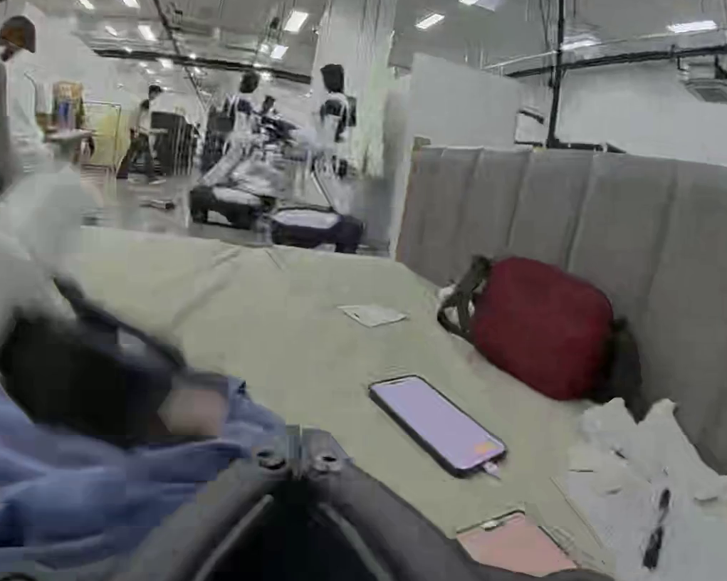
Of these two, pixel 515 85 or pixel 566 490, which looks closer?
pixel 566 490

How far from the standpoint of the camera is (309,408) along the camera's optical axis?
1.325 feet

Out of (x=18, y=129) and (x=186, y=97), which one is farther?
(x=186, y=97)

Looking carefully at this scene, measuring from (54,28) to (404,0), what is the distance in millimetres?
6060

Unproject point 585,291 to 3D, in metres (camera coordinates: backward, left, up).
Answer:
(-0.499, -0.299, -0.007)

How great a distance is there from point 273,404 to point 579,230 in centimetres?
52.5

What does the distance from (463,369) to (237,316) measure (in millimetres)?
335

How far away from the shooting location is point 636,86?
16.860ft

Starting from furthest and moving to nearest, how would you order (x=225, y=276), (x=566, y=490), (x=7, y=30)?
(x=7, y=30), (x=225, y=276), (x=566, y=490)

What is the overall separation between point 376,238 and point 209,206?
5.090ft

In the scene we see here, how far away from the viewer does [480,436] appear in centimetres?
39.8

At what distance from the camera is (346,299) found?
2.496 ft

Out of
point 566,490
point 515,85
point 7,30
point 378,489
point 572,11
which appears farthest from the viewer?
point 572,11

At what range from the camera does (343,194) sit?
311.2 centimetres

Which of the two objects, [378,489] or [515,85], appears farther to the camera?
[515,85]

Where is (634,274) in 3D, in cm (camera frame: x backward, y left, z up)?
(-50.0, -38.6, 1.4)

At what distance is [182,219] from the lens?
3533 mm

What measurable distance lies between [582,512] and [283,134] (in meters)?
3.020

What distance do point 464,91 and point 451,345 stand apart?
293.3 centimetres

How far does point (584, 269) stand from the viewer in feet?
1.912

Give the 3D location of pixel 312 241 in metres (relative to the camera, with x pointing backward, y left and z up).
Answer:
(-2.962, 0.371, 0.365)

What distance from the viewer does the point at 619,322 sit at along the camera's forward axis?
47.3cm

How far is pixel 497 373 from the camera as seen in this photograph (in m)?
0.565
